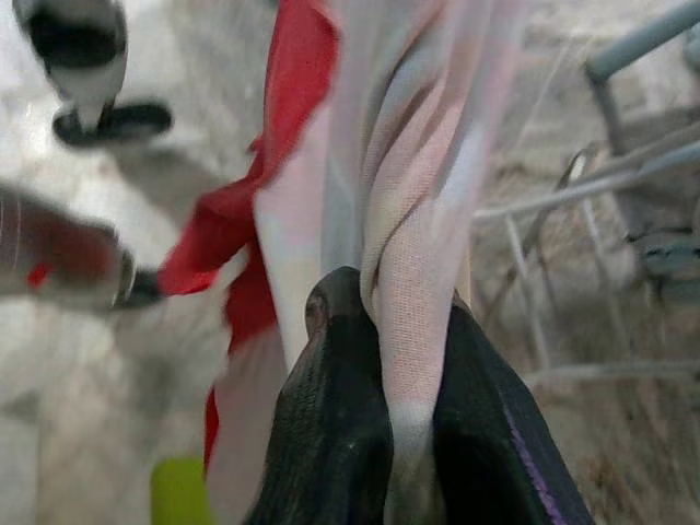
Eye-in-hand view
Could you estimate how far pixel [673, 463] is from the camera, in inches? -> 40.6 in
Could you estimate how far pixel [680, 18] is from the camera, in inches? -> 36.9 in
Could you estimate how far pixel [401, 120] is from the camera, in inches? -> 2.5 in
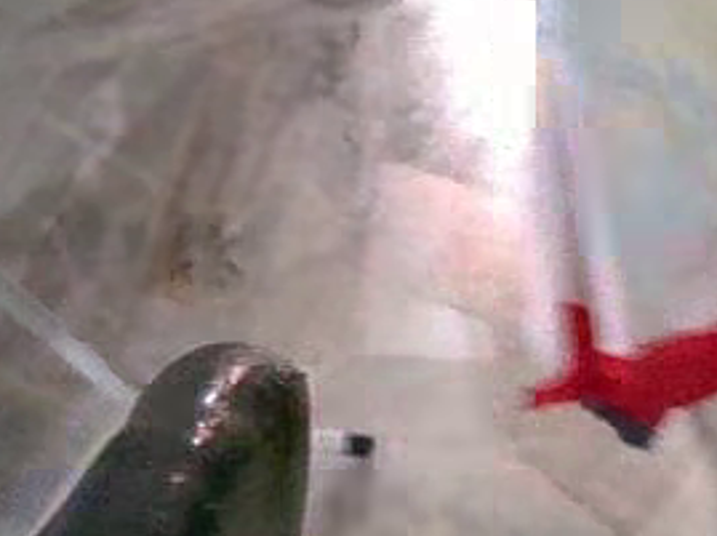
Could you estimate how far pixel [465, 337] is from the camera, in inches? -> 47.7 in
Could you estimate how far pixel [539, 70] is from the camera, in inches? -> 20.6 in
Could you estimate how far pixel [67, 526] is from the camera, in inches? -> 2.8 in
